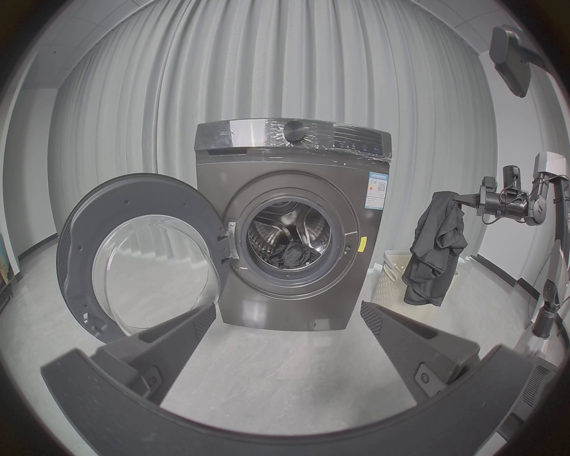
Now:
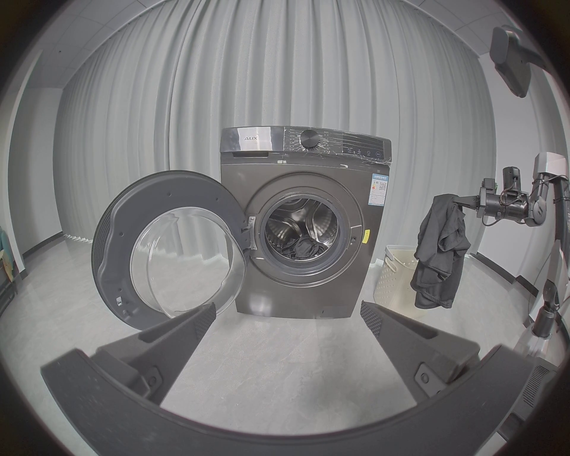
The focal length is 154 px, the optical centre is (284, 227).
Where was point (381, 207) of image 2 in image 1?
[380, 211]
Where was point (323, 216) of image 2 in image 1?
[317, 219]
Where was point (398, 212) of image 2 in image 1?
[398, 214]
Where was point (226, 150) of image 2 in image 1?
[201, 147]
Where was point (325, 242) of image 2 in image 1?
[318, 248]
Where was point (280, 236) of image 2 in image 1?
[271, 240]
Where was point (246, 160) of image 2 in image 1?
[224, 158]
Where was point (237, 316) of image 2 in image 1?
[224, 327]
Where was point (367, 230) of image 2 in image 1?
[363, 237]
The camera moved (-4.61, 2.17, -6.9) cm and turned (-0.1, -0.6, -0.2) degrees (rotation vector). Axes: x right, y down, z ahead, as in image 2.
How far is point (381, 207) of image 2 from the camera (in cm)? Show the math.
In image 1: (380, 211)
Lens distortion: too large to triangulate
Depth ≈ 50.9 cm
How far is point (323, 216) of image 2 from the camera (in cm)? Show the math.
In image 1: (317, 219)
Lens distortion: small
Corrected for the turn = (317, 219) rotated by (0.1, 0.6, 0.2) degrees = (319, 219)
Parallax in x = 319 - 323 = -4 px, too small to triangulate
Depth ≈ 82.9 cm
